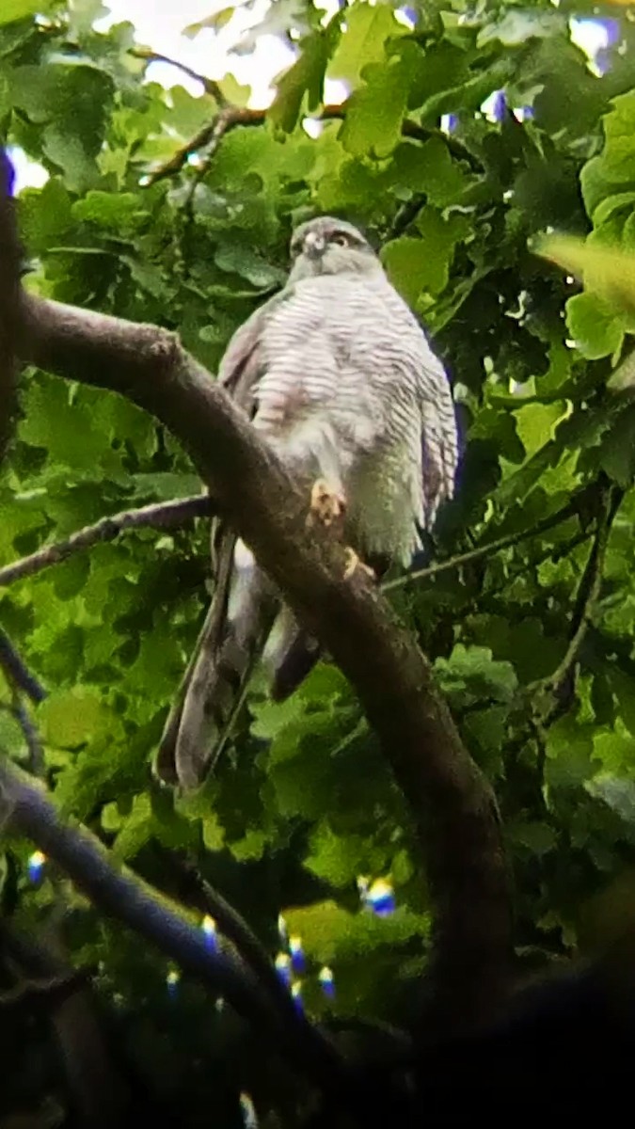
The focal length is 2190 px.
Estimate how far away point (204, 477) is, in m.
1.29
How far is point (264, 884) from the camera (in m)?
1.33
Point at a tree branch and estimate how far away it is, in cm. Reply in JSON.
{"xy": [330, 616], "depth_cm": 128.6}
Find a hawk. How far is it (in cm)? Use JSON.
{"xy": [332, 438], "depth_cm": 134.3}
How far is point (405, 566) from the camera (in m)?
1.35
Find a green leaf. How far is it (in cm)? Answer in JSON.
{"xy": [376, 109], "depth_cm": 133.4}
